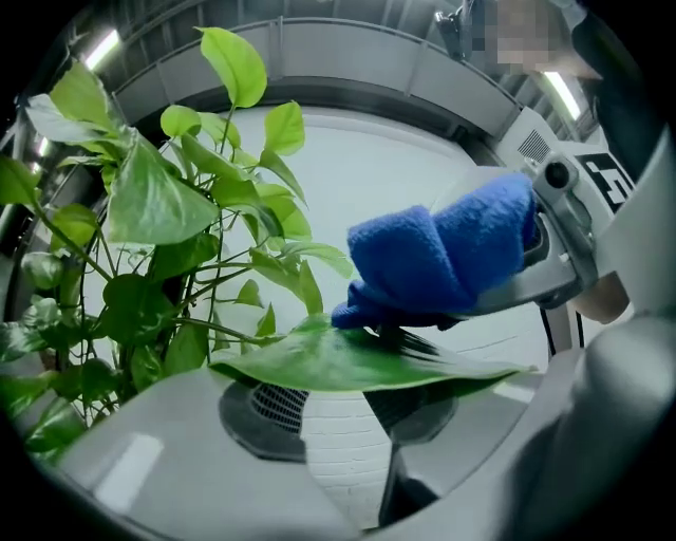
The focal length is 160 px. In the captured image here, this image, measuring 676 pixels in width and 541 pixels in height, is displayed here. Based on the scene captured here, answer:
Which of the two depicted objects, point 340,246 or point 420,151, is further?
point 420,151

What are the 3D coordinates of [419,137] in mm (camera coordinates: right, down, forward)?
(734, -1170, 1110)

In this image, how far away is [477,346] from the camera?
1.769ft

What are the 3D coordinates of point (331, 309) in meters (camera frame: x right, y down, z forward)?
(-0.024, 0.142, 0.540)

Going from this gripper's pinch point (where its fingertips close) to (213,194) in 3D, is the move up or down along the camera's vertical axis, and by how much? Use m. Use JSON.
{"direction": "up", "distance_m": 0.177}

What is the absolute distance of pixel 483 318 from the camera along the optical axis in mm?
591

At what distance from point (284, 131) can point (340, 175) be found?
63.1 cm

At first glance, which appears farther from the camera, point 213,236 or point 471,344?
point 471,344

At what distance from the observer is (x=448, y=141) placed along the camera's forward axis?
1436 millimetres

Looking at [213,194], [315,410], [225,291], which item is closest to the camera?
[213,194]

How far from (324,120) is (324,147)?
0.41m

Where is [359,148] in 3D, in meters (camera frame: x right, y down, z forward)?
(0.153, -0.848, 0.976)

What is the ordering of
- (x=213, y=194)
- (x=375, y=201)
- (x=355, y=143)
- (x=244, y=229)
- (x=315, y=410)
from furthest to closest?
(x=355, y=143) > (x=375, y=201) > (x=244, y=229) > (x=315, y=410) > (x=213, y=194)

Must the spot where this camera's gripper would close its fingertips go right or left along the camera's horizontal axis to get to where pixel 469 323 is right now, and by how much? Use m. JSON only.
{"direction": "right", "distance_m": 0.578}

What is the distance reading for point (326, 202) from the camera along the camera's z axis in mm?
720

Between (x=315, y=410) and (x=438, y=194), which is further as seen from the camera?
(x=438, y=194)

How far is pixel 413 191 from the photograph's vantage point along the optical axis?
2.786 ft

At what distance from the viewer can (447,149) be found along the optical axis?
45.59 inches

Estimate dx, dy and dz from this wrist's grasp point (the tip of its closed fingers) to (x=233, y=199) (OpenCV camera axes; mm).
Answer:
(-173, -162, 106)

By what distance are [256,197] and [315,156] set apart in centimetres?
88.3

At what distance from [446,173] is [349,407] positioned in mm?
1591

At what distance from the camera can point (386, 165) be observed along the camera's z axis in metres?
0.93

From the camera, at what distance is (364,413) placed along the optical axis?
16.35 inches

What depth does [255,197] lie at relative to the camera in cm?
20.4

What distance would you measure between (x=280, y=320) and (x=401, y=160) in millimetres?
1262

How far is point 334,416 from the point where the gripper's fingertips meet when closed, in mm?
507

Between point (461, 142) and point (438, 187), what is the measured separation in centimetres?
155.3
